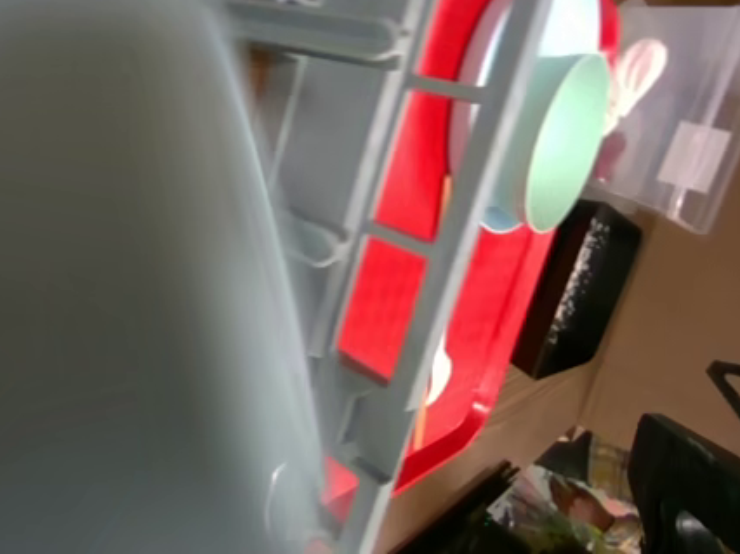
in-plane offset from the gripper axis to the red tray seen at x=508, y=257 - right 13 centimeters, down 15 centimeters
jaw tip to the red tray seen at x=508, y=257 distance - 41 centimeters
